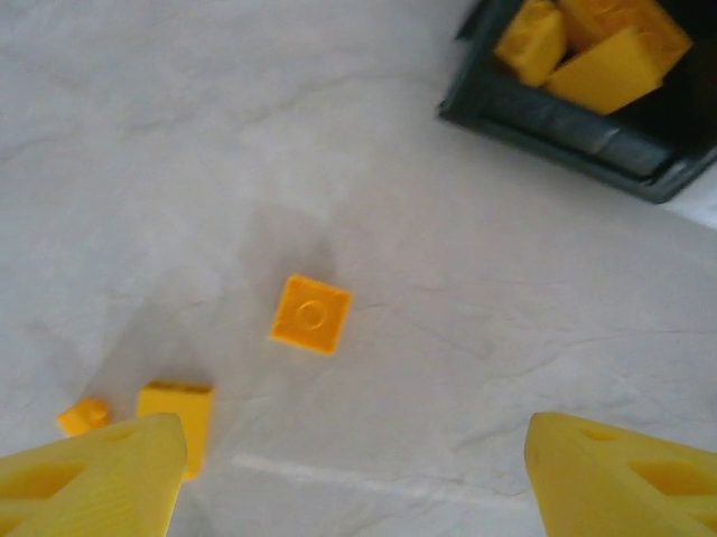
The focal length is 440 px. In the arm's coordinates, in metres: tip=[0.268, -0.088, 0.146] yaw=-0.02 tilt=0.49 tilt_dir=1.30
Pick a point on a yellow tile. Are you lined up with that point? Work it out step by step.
Yellow tile: at (87, 416)
Spot straight below the gripper: (321, 348)
Offset right in the image ≈ -0.108 m
Offset up in the image ≈ -0.029 m
Image right, in the arm's axes = (cos(yaw), sin(yaw)) = (cos(-0.02), sin(-0.02)) = (1.000, -0.020)
Image up, in the arm's axes = (-sin(yaw), cos(yaw)) = (0.020, 1.000)
Move = offset right × image right + offset up × image up = -0.108 × (1.000, -0.020) + (-0.029) × (0.020, 1.000) = (-0.109, -0.027) m
Target = tip + move = (0.268, -0.088) + (-0.109, -0.027) = (0.159, -0.115) m
Distance to move = √((-0.109)² + (-0.027)²) = 0.112 m
Lined up (within 0.02 m)? 0.112 ≥ 0.02, so no
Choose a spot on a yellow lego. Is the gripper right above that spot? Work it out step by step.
Yellow lego: at (312, 313)
Spot straight below the gripper: (321, 348)
Offset right in the image ≈ -0.004 m
Offset up in the image ≈ 0.017 m
Image right, in the arm's axes = (cos(yaw), sin(yaw)) = (cos(-0.02), sin(-0.02)) = (1.000, -0.020)
Image up, in the arm's axes = (-sin(yaw), cos(yaw)) = (0.020, 1.000)
Move = offset right × image right + offset up × image up = -0.004 × (1.000, -0.020) + 0.017 × (0.020, 1.000) = (-0.004, 0.017) m
Target = tip + move = (0.268, -0.088) + (-0.004, 0.017) = (0.264, -0.071) m
Distance to move = √((-0.004)² + 0.017²) = 0.017 m
Lined up (within 0.02 m)? 0.017 < 0.02, so yes
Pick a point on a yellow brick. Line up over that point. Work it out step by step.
Yellow brick: at (611, 75)
Spot straight below the gripper: (321, 348)
Offset right in the image ≈ 0.133 m
Offset up in the image ≈ 0.128 m
Image right, in the arm's axes = (cos(yaw), sin(yaw)) = (cos(-0.02), sin(-0.02)) = (1.000, -0.020)
Image up, in the arm's axes = (-sin(yaw), cos(yaw)) = (0.020, 1.000)
Move = offset right × image right + offset up × image up = 0.133 × (1.000, -0.020) + 0.128 × (0.020, 1.000) = (0.136, 0.125) m
Target = tip + move = (0.268, -0.088) + (0.136, 0.125) = (0.404, 0.037) m
Distance to move = √(0.136² + 0.125²) = 0.185 m
Lined up before moving (within 0.02 m)? 0.185 ≥ 0.02, so no
